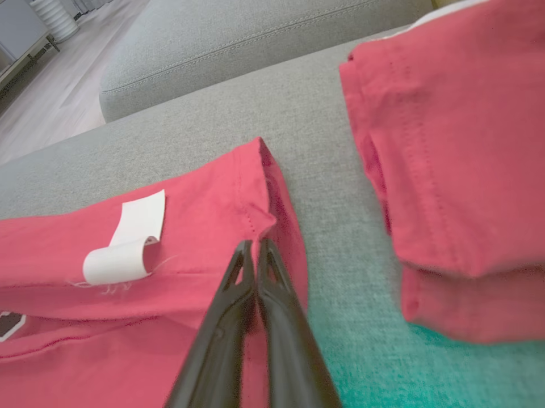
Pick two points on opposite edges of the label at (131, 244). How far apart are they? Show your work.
Real size ≈ 4.9 cm
Edges: (104, 284), (164, 197)
Size in pixels = sqrt((164 - 104)^2 + (284 - 197)^2) = 106 px
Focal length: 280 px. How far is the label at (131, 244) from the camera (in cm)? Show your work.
Distance from the camera = focal length * real size / size in pixels = 280 * 4.9 / 106 = 12.9 cm
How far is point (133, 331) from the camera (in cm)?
12.2
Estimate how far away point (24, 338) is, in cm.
13.5
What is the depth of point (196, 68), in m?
0.41
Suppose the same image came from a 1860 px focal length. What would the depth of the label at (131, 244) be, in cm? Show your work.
Distance from the camera = focal length * real size / size in pixels = 1860 * 4.9 / 106 = 86.0 cm
